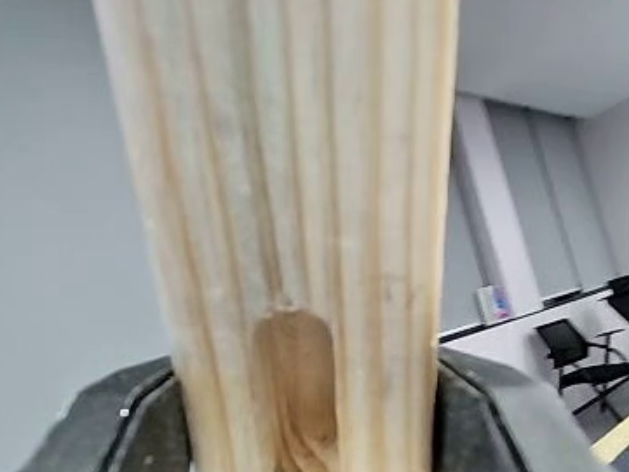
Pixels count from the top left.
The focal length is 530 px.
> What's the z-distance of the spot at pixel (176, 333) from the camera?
about 7.9 cm
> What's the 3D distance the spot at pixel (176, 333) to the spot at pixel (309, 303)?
about 2.1 cm
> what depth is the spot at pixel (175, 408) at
about 7.9 cm
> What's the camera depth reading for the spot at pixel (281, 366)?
about 8.1 cm
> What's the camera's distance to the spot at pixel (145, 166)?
about 7.6 cm
